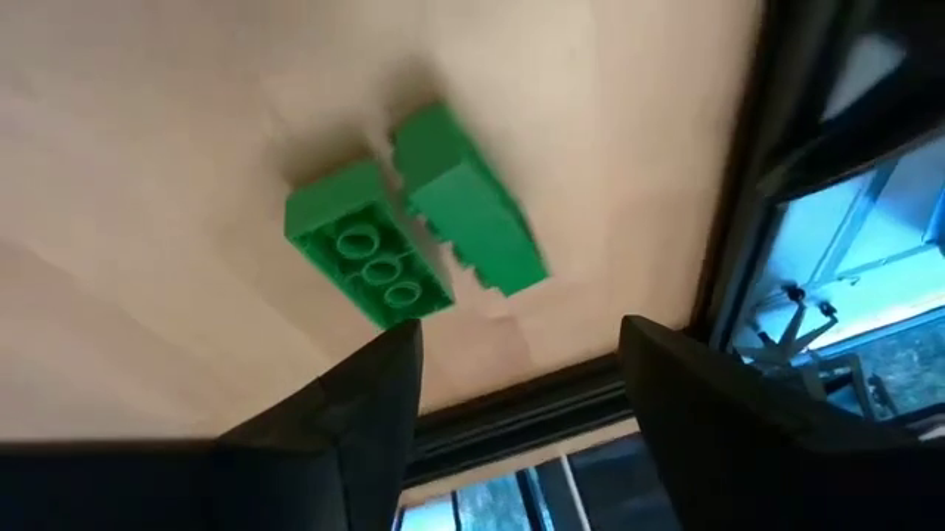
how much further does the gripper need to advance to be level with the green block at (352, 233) 0.055 m
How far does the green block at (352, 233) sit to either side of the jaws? left: 0.051 m
